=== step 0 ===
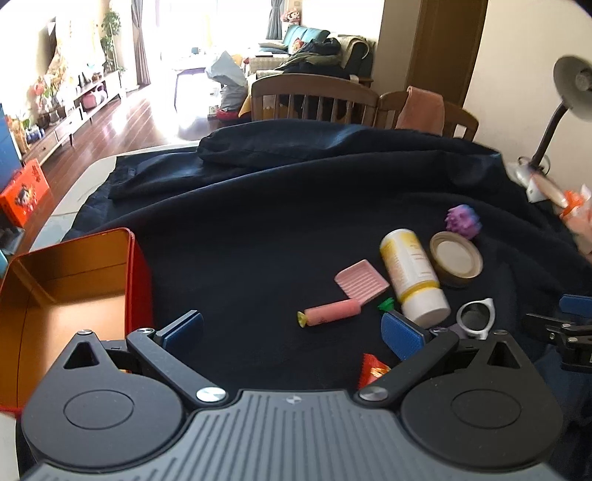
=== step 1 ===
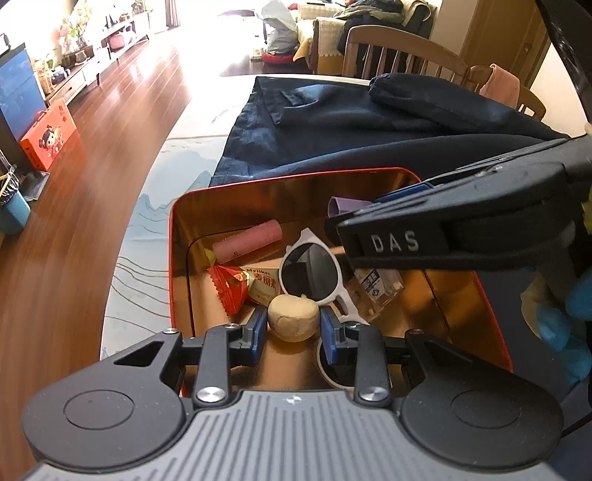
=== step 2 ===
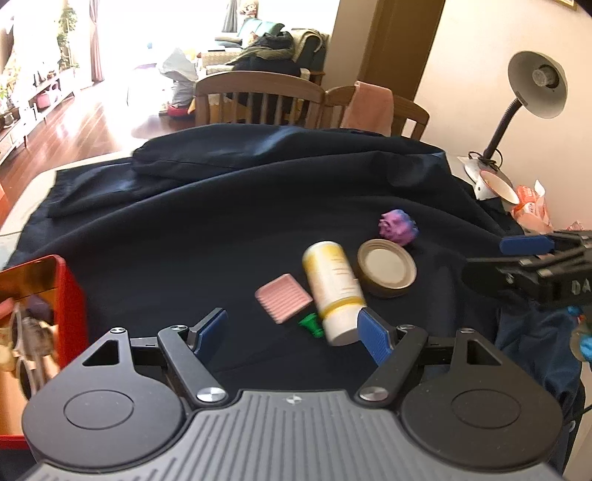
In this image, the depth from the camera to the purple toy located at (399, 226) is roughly 34.3 centimetres.
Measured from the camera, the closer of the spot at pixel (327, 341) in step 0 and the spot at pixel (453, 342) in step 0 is the spot at pixel (453, 342) in step 0.
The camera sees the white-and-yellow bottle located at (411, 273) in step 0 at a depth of 25.2 centimetres.
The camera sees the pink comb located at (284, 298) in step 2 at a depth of 28.8 centimetres.
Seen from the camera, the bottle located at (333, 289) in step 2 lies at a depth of 26.4 centimetres.
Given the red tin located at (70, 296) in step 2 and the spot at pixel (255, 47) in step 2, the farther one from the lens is the spot at pixel (255, 47) in step 2.
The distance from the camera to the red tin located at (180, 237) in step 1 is 17.4 centimetres.
